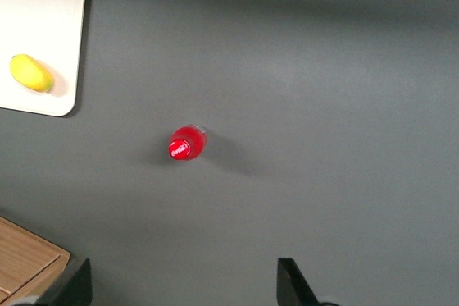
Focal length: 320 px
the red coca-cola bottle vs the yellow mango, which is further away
the yellow mango
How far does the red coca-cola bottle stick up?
roughly 17.8 centimeters
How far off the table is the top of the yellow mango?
roughly 5.1 centimeters
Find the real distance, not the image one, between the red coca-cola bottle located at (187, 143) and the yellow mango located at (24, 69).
roughly 33.8 centimeters
